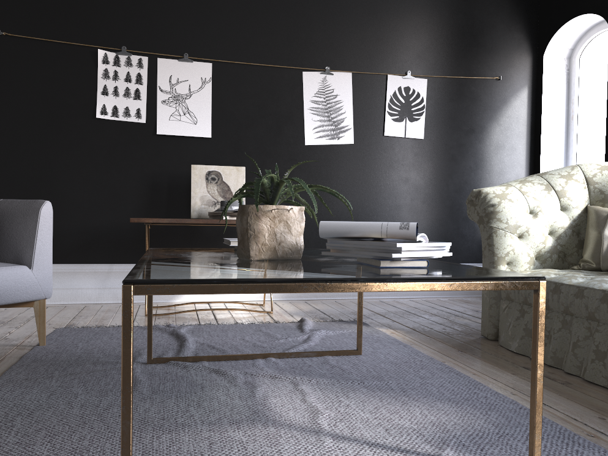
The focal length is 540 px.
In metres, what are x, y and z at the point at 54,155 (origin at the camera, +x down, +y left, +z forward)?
(-0.59, 2.03, 4.43)

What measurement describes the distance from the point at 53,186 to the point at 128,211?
24.1 inches

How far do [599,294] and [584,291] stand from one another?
0.09 metres

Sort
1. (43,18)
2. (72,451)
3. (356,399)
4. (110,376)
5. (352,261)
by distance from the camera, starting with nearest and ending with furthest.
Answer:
(72,451) → (352,261) → (356,399) → (110,376) → (43,18)

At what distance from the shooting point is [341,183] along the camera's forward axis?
501 cm

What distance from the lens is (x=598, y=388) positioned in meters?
2.35

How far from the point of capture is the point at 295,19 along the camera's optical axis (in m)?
4.89

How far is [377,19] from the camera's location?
200 inches

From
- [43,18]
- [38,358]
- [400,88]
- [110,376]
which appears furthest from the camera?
[400,88]

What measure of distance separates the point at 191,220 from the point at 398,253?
8.32 ft

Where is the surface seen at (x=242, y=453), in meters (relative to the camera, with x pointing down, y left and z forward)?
(0.67, 0.18, 1.61)

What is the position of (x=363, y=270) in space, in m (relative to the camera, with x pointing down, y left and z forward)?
(0.12, -0.17, 1.54)

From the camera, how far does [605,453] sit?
1.66m

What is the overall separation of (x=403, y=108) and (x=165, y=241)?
250 cm

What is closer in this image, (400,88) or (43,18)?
(43,18)

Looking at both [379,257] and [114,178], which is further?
[114,178]

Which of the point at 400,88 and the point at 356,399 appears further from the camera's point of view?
the point at 400,88

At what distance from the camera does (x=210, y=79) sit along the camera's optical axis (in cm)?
472

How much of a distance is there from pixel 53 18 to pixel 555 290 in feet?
13.8

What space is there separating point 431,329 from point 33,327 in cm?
260

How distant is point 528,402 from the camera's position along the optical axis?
2.15m

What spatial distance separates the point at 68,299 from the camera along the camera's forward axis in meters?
4.43

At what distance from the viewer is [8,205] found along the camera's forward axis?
303 centimetres
